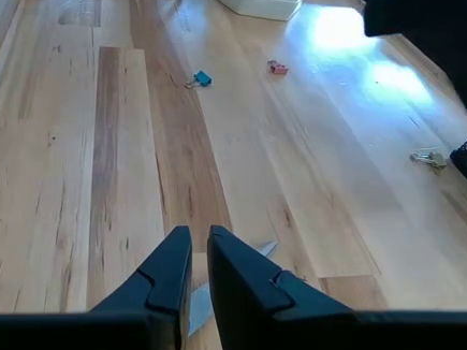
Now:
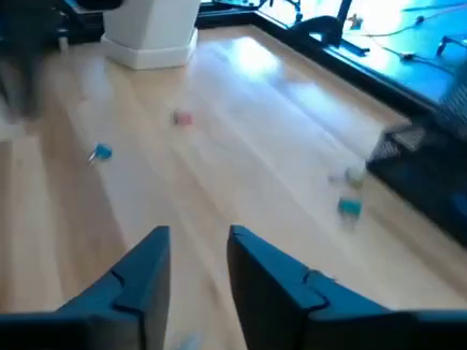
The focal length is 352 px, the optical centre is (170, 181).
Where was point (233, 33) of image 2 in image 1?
[339, 2]
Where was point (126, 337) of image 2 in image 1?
on the gripper
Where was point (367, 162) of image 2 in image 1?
[452, 151]
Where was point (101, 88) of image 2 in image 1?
[204, 22]
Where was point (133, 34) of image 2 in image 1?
out of view
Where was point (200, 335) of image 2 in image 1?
[275, 248]
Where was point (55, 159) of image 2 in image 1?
[158, 75]
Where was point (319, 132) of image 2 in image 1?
[409, 114]
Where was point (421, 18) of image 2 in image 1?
out of view
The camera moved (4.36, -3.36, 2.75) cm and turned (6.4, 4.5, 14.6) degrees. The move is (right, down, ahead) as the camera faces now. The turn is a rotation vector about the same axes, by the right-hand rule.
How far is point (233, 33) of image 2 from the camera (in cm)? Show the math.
Same point in image 1: (339, 2)
Lens distortion: small
Corrected for the turn = (339, 2) rotated by (-6.4, -4.5, -14.6) degrees = (257, 23)
Disparity in x = 257 − 233 = 24 px
Pixels from centre = 257 − 170 = 87 px
Depth = (focal length × move right − pixels from centre × move ahead) / disparity = (352 × 4.36 − 87 × 2.75) / 24 = (1534.72 − 239.25) / 24 = 1295.47 / 24 = 54.0 cm
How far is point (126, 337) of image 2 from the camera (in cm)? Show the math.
Same point in image 1: it moves with the camera, so can't triangulate
Depth ≈ 4.4 cm
